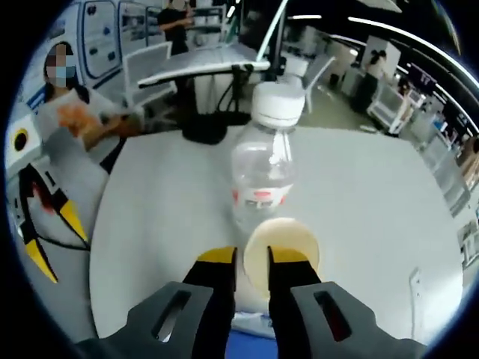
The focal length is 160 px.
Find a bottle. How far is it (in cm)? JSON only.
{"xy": [262, 158], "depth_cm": 10.9}
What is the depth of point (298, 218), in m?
0.22
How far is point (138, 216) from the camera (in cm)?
19.8
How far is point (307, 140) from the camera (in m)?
0.34
